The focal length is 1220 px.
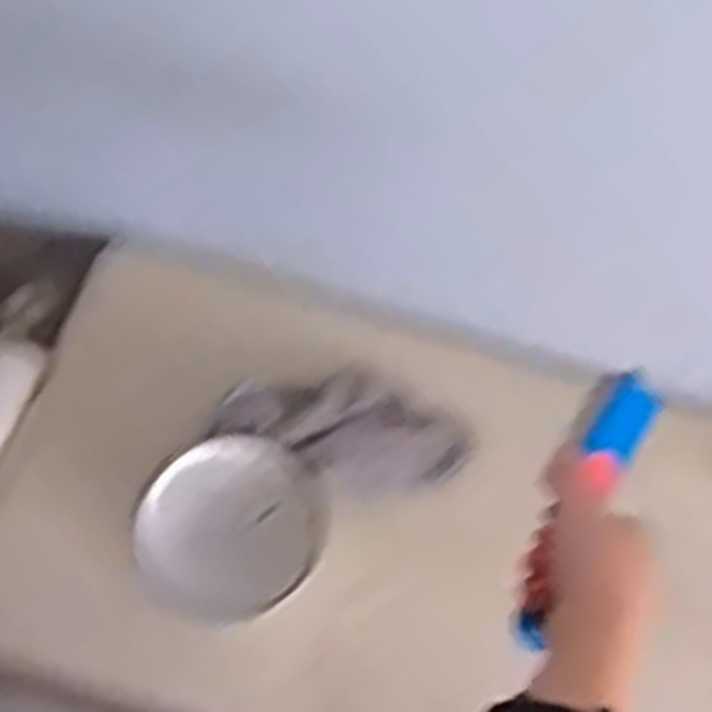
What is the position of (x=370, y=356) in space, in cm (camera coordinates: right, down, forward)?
(1.2, -0.1, 100.6)

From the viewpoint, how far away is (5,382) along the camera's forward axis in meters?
0.987

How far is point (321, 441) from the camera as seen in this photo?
92.4cm

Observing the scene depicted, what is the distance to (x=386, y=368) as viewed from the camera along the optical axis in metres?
1.003

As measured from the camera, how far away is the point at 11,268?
1052mm

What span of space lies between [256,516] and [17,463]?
0.197 m

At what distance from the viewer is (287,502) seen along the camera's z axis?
91.5 cm

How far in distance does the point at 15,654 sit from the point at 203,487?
0.666ft

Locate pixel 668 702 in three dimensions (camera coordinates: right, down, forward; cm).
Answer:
(23.8, 26.3, 94.3)

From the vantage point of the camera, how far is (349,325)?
1.014 metres

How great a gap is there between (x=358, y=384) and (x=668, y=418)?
9.95 inches

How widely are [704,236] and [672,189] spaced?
0.189 ft

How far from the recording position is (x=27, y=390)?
981 millimetres

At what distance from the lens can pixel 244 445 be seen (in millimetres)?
904

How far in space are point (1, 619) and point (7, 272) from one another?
294 millimetres

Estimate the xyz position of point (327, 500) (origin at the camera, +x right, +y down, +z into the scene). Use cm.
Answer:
(-2.1, 10.7, 92.1)

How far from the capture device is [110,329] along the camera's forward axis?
0.999 m
